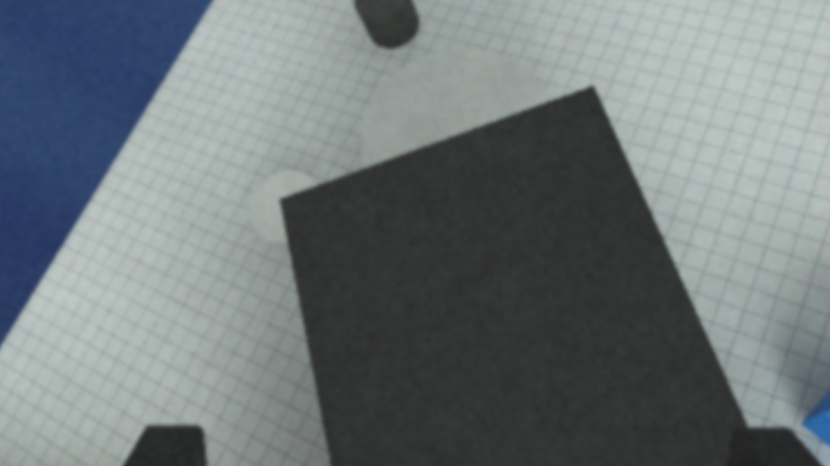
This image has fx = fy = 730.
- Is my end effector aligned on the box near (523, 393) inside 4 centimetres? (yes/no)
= no
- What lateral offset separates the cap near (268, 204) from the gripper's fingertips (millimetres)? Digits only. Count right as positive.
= -76
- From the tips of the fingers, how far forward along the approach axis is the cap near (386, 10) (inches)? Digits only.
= 10.6
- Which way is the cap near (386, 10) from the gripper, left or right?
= left
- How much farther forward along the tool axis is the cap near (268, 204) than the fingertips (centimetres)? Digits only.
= 23.6
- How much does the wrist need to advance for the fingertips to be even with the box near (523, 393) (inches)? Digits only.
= 3.6
